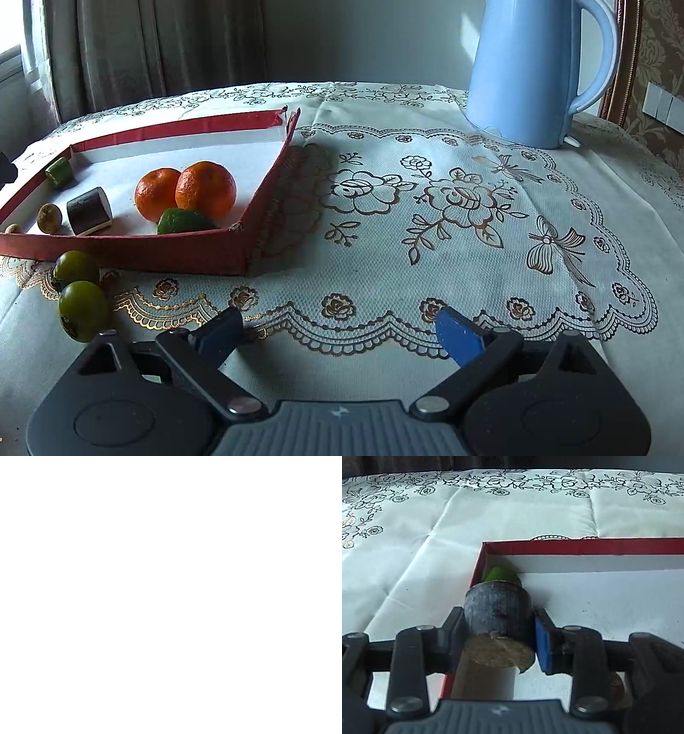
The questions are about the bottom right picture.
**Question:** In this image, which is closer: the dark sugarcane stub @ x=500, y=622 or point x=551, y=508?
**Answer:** the dark sugarcane stub @ x=500, y=622

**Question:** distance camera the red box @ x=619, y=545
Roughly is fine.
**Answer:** 11 in

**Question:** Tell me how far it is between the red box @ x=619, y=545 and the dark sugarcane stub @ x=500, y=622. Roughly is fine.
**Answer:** 8 in

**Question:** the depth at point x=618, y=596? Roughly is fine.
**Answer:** 11 in

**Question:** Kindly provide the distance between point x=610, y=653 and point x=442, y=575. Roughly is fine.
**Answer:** 10 in

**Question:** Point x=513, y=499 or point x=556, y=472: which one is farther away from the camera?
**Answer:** point x=556, y=472

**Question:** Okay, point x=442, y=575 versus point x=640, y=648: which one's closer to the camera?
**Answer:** point x=640, y=648

